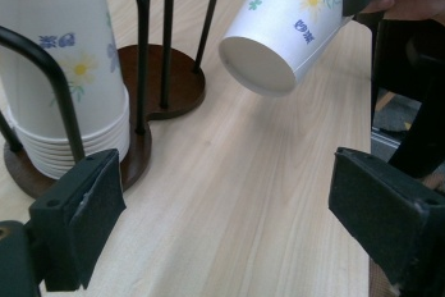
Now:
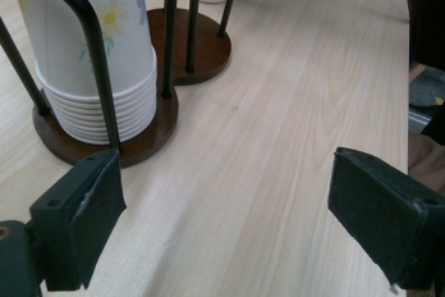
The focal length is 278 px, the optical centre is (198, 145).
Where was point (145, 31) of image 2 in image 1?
[116, 76]
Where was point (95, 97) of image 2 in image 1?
[64, 140]
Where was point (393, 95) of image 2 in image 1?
[356, 129]
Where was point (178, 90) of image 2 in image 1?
[152, 125]
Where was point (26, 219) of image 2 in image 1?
out of view
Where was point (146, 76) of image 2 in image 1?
[117, 117]
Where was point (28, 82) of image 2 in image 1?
out of view
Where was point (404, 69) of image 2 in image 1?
[367, 105]
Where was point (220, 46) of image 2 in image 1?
[194, 82]
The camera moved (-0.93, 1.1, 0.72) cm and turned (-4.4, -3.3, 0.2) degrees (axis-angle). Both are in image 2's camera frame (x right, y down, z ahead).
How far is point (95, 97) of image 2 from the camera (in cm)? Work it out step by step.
Same point in image 1: (64, 140)
Lens distortion: small
Without the rotation = (64, 140) rotated by (4.4, 3.3, -0.2) degrees = (83, 119)
Parallax in y = 119 − 97 = 22 px
Pixels from centre = 119 − 145 = -26 px
Depth = (focal length × move down − pixels from centre × move ahead) ÷ parallax = (278 × 1.1 − (-26) × 0.72) ÷ 22 = (305.8 − (-18.72)) ÷ 22 = 324.52 ÷ 22 = 14.8 cm
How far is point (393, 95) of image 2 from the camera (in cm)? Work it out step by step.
Same point in image 1: (356, 129)
Lens distortion: small
Without the rotation = (356, 129) rotated by (4.4, 3.3, -0.2) degrees = (379, 106)
Parallax in x = 379 − 393 = -14 px
Pixels from centre = 379 − 198 = 181 px
Depth = (focal length × move right − pixels from centre × move ahead) ÷ parallax = (278 × (-0.93) − 181 × 0.72) ÷ (-14) = (-258.54 − 130.32) ÷ (-14) = -388.86 ÷ (-14) = 27.8 cm
